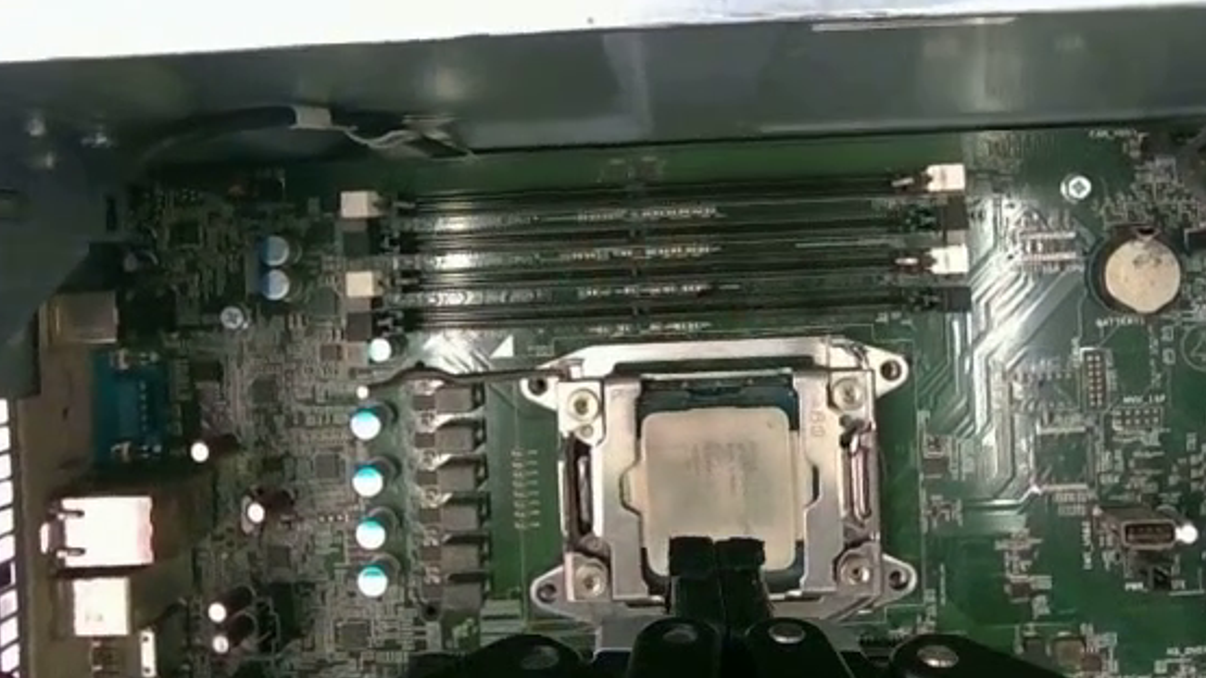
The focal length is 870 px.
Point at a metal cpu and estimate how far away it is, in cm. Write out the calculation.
Position in the image: (713, 440)
Endpoints: (560, 486), (879, 475)
Size in the image = √((879 - 560)² + (486 - 475)²) = 319 px
Actual size ≈ 8.3 cm
Distance = focal length × actual size / size in the image = 870 × 8.3 / 319 = 22.6 cm
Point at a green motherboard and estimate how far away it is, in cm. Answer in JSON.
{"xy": [1070, 474], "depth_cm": 22.8}
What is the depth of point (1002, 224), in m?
0.229
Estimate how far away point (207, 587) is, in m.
0.231
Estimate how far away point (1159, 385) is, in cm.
22.8
